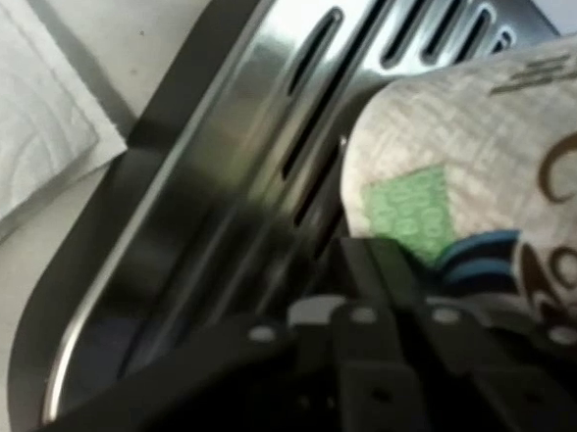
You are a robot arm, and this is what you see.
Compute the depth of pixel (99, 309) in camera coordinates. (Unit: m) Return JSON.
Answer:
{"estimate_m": 0.157}
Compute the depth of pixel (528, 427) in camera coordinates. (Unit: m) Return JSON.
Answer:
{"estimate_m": 0.095}
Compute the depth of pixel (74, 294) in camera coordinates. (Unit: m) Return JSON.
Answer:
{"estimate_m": 0.163}
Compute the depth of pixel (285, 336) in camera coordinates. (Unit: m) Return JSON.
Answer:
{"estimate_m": 0.123}
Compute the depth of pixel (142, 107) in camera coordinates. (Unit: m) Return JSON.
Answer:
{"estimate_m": 0.197}
